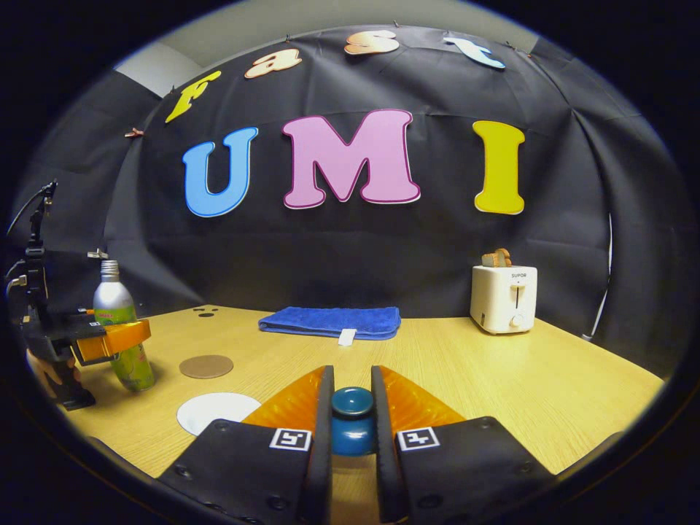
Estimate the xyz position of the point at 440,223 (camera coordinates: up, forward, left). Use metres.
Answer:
(0.123, 0.604, -0.249)

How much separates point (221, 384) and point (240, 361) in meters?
0.098

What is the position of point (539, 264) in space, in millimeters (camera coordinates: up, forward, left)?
(-1, 524, -558)

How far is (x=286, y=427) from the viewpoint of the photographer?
69 mm

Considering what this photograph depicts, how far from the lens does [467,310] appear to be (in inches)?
25.56

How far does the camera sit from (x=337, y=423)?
0.286 ft

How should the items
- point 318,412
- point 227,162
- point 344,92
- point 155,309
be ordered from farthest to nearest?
point 155,309
point 227,162
point 344,92
point 318,412

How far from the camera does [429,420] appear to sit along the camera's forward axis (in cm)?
7.3

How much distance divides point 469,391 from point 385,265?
466 mm

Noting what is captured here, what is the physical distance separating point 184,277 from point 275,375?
759 mm

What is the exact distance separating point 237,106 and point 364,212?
672 millimetres

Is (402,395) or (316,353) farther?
(316,353)

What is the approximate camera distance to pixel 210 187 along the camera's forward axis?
2.247 feet

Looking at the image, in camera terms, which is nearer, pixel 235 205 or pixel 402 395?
pixel 402 395

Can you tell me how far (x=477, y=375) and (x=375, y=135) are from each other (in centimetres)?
67.6

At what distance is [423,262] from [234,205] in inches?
24.63

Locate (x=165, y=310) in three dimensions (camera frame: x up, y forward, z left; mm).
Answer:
(-228, 758, 791)

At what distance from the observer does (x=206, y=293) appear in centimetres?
80.4

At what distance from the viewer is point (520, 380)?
23.3 cm

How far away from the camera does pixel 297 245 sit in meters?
0.699

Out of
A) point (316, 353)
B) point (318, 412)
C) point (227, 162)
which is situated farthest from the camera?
point (227, 162)

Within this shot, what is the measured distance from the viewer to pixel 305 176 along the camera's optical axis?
0.638 meters

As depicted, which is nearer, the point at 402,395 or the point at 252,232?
the point at 402,395
